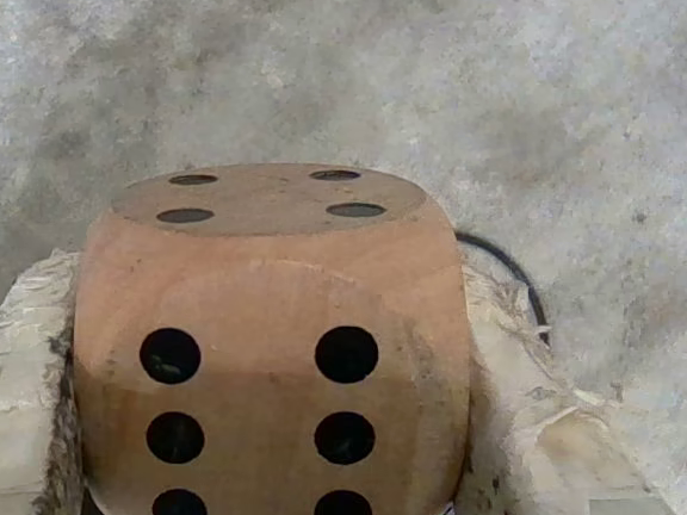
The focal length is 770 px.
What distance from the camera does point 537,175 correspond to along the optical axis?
0.538 metres

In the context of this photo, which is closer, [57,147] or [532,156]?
[57,147]

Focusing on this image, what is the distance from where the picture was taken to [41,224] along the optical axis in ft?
1.640

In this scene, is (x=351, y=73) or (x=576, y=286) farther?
(x=576, y=286)

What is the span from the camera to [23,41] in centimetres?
47.3

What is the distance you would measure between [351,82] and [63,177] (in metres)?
0.197

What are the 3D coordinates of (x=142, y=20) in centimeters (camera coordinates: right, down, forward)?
(-12.8, -14.9, 48.2)

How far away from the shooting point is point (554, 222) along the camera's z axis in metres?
0.547

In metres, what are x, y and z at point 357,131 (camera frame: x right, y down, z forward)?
(0.006, -0.080, 0.515)

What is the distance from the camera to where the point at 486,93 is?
1.709 feet

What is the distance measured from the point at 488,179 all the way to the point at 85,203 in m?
0.267

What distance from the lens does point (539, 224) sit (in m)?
0.546

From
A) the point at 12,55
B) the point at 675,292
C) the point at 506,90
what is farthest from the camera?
the point at 675,292

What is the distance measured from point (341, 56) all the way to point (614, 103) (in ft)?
0.575

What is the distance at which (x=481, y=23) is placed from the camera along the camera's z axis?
0.511 metres

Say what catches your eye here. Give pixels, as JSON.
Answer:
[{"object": "beige die", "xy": [270, 370]}]

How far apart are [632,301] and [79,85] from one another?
39.9cm

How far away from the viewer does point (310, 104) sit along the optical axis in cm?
50.7
